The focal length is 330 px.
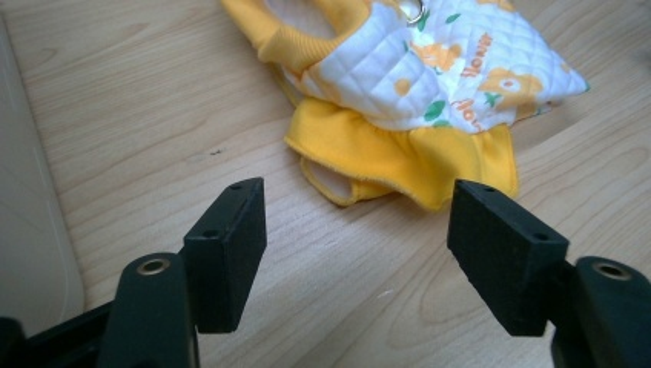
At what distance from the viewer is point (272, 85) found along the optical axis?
0.594 ft

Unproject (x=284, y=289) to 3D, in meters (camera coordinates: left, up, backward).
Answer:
(0.015, -0.039, -0.124)

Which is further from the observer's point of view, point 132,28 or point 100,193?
point 132,28

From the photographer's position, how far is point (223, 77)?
0.597 feet

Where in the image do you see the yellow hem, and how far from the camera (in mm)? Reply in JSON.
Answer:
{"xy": [407, 157], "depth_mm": 143}

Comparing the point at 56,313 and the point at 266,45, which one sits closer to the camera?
the point at 56,313

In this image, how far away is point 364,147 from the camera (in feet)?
0.473

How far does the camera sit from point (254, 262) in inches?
3.43

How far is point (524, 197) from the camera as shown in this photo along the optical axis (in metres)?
0.151

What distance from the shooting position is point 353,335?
117mm

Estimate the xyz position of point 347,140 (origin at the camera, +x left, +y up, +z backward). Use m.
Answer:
(-0.009, 0.019, -0.141)

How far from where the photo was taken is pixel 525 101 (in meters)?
0.151

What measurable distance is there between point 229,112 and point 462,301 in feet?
0.446

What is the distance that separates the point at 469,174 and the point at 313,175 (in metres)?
0.063

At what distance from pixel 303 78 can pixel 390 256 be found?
82 mm

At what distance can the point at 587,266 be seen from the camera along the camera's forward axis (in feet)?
0.208

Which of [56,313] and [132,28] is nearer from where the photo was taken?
[56,313]

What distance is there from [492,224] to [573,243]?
0.305 feet

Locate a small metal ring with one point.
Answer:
(415, 9)
